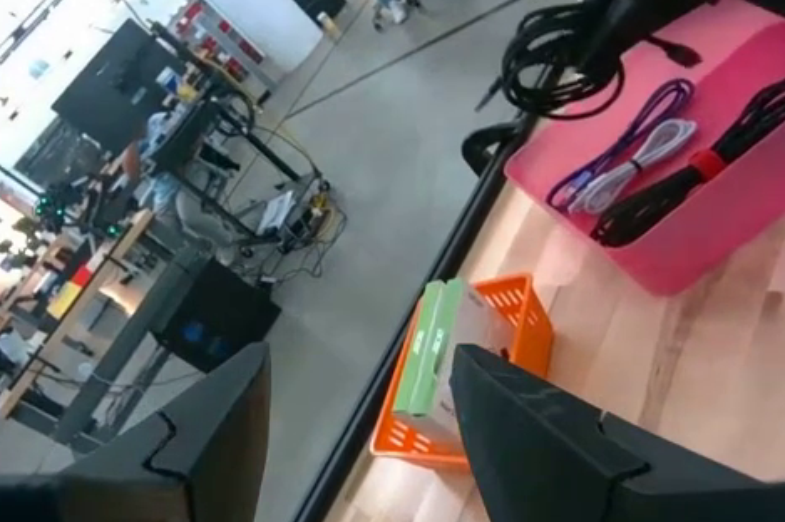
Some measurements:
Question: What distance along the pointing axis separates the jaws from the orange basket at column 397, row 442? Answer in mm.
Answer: 273 mm.

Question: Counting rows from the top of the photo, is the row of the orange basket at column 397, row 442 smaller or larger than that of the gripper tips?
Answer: Larger.

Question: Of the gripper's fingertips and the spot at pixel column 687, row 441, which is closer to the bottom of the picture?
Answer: The spot at pixel column 687, row 441.

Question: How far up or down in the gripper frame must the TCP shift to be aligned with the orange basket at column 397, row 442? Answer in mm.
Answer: Down: 228 mm.

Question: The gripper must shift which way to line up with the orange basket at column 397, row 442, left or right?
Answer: Right.

